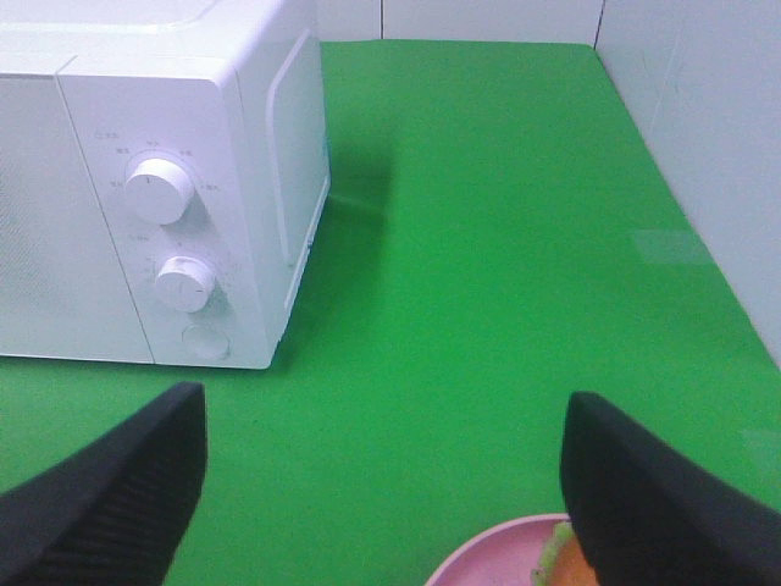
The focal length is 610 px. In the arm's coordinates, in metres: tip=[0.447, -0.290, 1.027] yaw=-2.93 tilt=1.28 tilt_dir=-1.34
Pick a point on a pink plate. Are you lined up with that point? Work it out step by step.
Pink plate: pixel (488, 560)
Where the gripper would land if lowered straight down: below the image
Error right in the image ≈ 0.050 m
Error up in the image ≈ 0.104 m
Image right, in the arm's axes = (cos(yaw), sin(yaw)) = (cos(-2.93), sin(-2.93)) = (-0.978, -0.210)
Image up, in the arm's axes = (-sin(yaw), cos(yaw)) = (0.210, -0.978)
Move = error right · image right + error up · image up = 0.050 · (-0.978, -0.210) + 0.104 · (0.210, -0.978) = (-0.027, -0.112) m
Target = tip + move = (0.447, -0.290) + (-0.027, -0.112) = (0.420, -0.402) m
Length of the move = √((-0.027)² + (-0.112)²) = 0.115 m
Lined up (within 0.02 m)? 0.115 ≥ 0.02, so no
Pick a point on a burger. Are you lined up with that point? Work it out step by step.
Burger: pixel (560, 565)
Where the gripper would land if lowered straight down: below the image
Error right in the image ≈ 0.076 m
Error up in the image ≈ 0.073 m
Image right, in the arm's axes = (cos(yaw), sin(yaw)) = (cos(-2.93), sin(-2.93)) = (-0.978, -0.210)
Image up, in the arm's axes = (-sin(yaw), cos(yaw)) = (0.210, -0.978)
Move = error right · image right + error up · image up = 0.076 · (-0.978, -0.210) + 0.073 · (0.210, -0.978) = (-0.059, -0.087) m
Target = tip + move = (0.447, -0.290) + (-0.059, -0.087) = (0.388, -0.377) m
Length of the move = √((-0.059)² + (-0.087)²) = 0.105 m
Lined up (within 0.02 m)? 0.105 ≥ 0.02, so no
